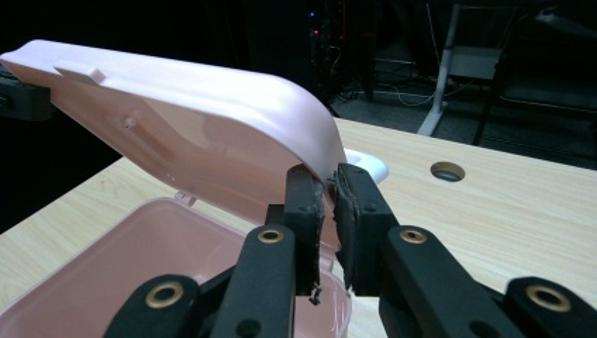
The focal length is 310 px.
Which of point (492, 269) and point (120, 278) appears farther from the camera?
point (492, 269)

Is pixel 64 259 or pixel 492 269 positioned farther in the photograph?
pixel 64 259

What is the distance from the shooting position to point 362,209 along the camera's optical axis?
7.9 cm

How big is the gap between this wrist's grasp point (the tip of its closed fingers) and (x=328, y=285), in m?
0.131

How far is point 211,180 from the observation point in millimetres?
236

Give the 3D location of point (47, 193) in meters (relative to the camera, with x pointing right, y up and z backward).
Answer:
(-0.883, -0.088, -1.069)

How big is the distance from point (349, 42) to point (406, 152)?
1.633 meters

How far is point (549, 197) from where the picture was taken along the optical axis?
41.1 cm

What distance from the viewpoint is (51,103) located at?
0.210 metres

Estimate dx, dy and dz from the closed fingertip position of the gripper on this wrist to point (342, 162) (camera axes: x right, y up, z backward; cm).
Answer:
(1.0, 0.9, -1.4)

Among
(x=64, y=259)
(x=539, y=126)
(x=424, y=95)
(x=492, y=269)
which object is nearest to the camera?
(x=492, y=269)

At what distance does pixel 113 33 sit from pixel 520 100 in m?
1.469

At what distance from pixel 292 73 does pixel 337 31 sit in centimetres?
59.9

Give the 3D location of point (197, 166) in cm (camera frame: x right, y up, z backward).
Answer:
(-7.6, 0.1, -23.4)

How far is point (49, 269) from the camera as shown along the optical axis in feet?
1.319

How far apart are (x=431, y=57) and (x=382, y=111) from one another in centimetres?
49.3

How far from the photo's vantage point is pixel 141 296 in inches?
2.19

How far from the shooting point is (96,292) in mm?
270

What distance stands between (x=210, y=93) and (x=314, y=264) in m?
0.064

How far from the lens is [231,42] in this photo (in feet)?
5.091

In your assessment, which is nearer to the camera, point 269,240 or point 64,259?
point 269,240

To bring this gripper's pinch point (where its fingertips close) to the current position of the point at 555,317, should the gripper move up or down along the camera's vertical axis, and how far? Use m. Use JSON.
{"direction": "down", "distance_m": 0.018}

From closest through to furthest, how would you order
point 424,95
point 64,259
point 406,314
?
point 406,314, point 64,259, point 424,95

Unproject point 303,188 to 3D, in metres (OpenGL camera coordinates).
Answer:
(0.002, -0.006, -0.092)

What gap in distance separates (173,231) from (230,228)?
0.089m

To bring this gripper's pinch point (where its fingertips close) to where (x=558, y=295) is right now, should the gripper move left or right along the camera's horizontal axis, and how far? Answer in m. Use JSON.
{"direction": "right", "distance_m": 0.039}

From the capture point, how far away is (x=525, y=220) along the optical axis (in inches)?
15.24
